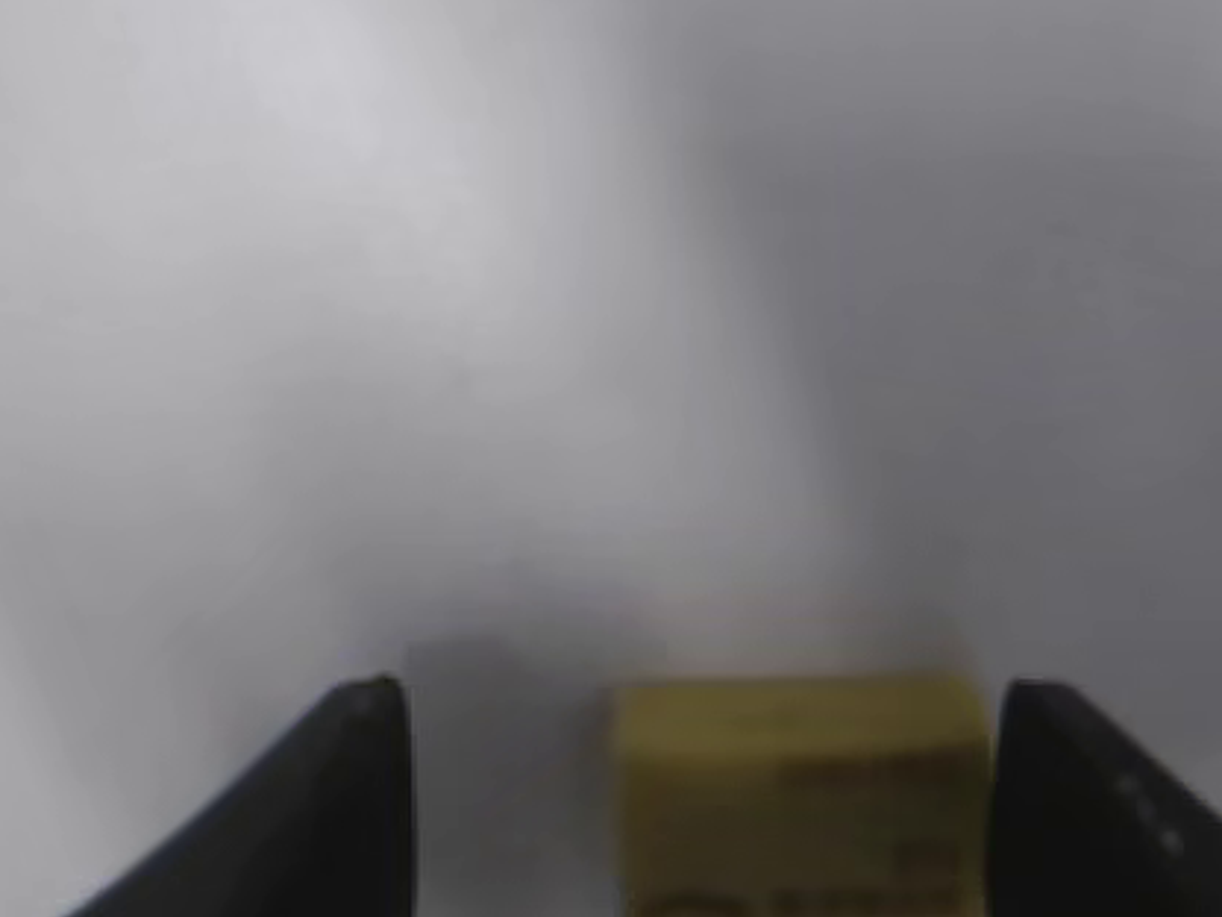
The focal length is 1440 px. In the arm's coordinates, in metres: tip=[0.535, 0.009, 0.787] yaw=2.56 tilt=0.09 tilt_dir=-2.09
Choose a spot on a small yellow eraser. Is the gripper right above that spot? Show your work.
Small yellow eraser: pixel (791, 815)
Where the gripper would land: (699, 800)
Error right in the picture ≈ 0.008 m
Error up in the picture ≈ -0.001 m
Picture right, in the arm's axes = (cos(yaw), sin(yaw)) = (cos(2.56), sin(2.56)) = (-0.836, 0.549)
Picture up, in the arm's axes = (-sin(yaw), cos(yaw)) = (-0.549, -0.836)
Move = error right · picture right + error up · picture up = 0.008 · (-0.836, 0.549) + (-0.001) · (-0.549, -0.836) = (-0.006, 0.005) m
Target = tip + move = (0.535, 0.009) + (-0.006, 0.005) = (0.529, 0.014) m
Length of the move = √((-0.006)² + 0.005²) = 0.008 m
Lined up (within 0.02 m)? 0.008 < 0.02, so yes
